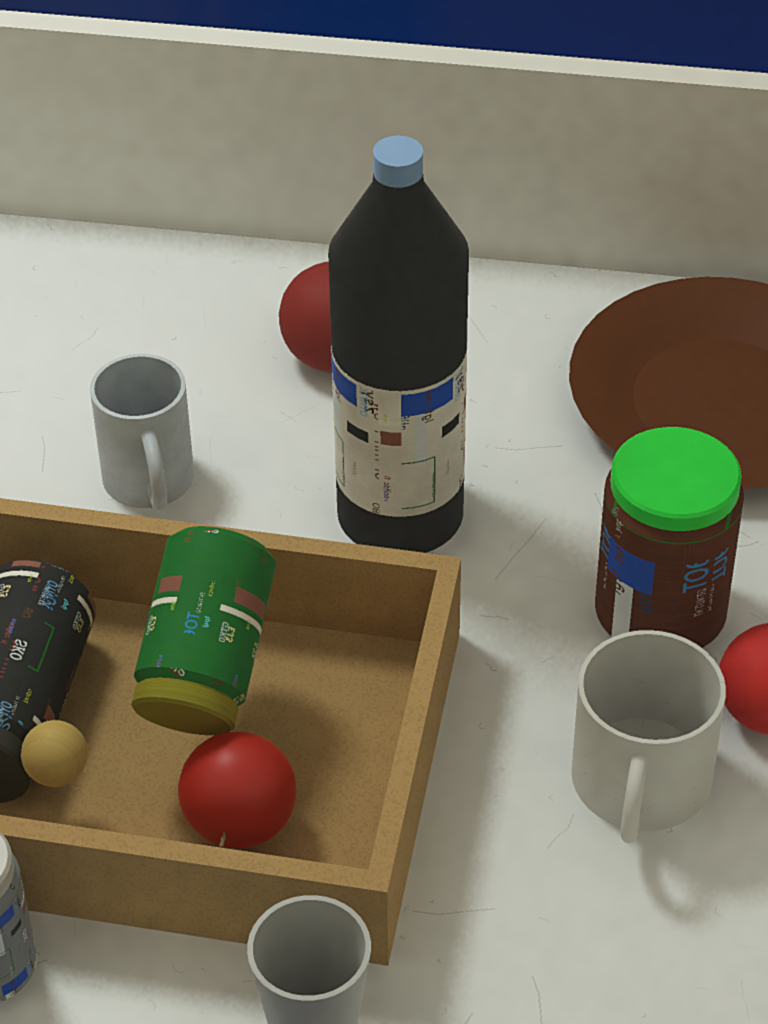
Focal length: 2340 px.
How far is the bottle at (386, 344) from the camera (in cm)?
149.1
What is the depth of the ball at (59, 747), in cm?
138.3
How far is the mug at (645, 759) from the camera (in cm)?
142.7
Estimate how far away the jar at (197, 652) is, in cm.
142.7
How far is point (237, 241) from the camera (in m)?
1.830
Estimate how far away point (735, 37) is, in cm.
306.8
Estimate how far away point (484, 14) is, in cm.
311.0
